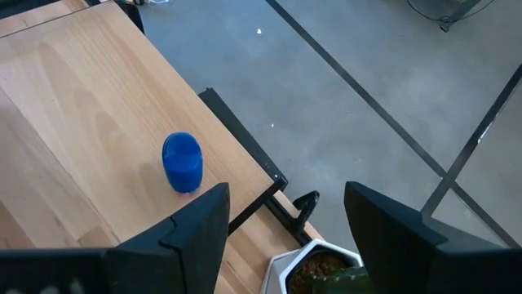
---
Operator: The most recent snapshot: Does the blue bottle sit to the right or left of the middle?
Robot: Left.
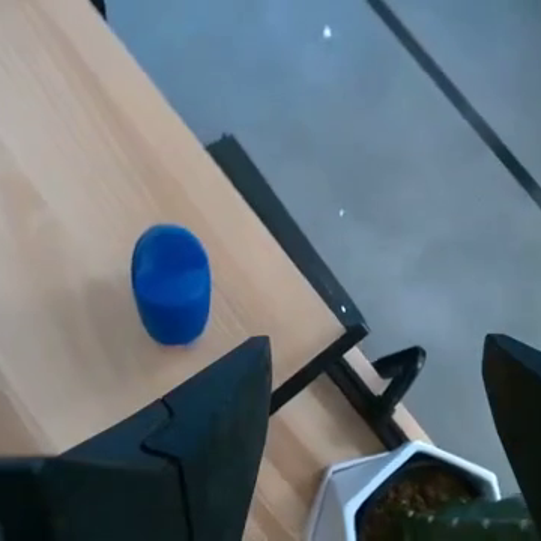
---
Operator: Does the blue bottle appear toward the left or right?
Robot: Left.
